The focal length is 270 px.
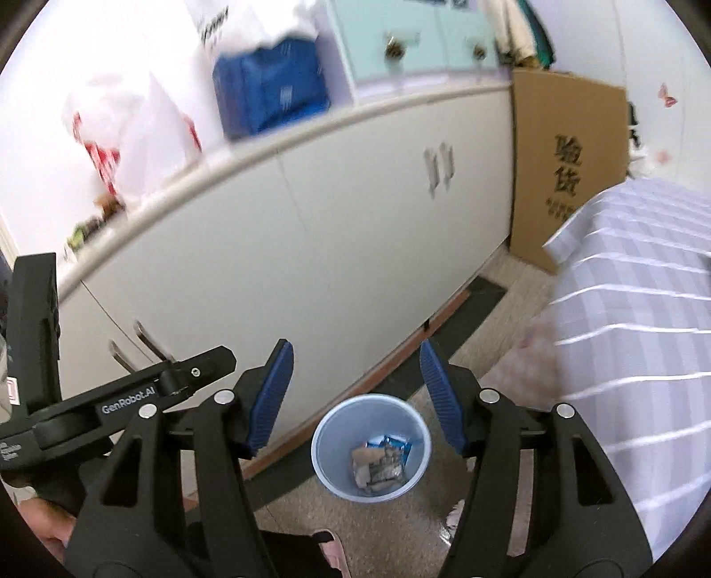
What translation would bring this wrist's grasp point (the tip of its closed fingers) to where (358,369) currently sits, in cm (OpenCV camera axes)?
(0.4, 24.2, 65.4)

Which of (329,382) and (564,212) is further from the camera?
(564,212)

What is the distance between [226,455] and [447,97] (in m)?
0.759

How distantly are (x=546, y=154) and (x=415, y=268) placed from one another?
26.51 inches

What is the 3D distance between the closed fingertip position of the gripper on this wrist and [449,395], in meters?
0.057

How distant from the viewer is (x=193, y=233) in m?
0.359

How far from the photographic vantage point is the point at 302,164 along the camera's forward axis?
1.401 feet

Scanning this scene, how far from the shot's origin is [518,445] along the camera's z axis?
0.169 feet

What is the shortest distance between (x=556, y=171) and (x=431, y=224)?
581mm

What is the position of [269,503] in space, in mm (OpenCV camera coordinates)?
(-266, 699, 590)

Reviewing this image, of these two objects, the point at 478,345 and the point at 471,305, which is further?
the point at 471,305

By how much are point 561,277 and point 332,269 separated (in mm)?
447

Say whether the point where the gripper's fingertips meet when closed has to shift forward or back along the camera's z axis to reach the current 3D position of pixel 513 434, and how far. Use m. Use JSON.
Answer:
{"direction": "back", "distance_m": 0.073}

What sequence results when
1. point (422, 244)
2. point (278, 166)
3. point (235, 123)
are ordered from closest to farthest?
1. point (278, 166)
2. point (235, 123)
3. point (422, 244)

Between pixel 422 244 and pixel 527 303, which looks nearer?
pixel 422 244

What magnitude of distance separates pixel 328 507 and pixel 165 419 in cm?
79.9

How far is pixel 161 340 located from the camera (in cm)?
38.3

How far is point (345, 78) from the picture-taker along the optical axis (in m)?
0.509

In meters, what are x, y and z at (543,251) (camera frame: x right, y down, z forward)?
(0.799, -0.105, 0.973)

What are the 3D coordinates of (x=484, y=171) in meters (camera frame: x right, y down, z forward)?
(0.420, -0.344, 0.785)

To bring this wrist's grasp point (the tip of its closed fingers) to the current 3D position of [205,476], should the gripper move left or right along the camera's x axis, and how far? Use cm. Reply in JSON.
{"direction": "left", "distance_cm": 3.6}

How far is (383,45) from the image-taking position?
495 millimetres

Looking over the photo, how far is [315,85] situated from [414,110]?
0.241m

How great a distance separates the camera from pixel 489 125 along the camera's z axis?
71.0 cm

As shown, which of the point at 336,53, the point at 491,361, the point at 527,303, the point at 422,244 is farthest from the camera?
the point at 527,303

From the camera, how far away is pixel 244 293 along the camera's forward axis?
1.500ft

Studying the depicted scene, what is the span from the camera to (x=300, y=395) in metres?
0.671
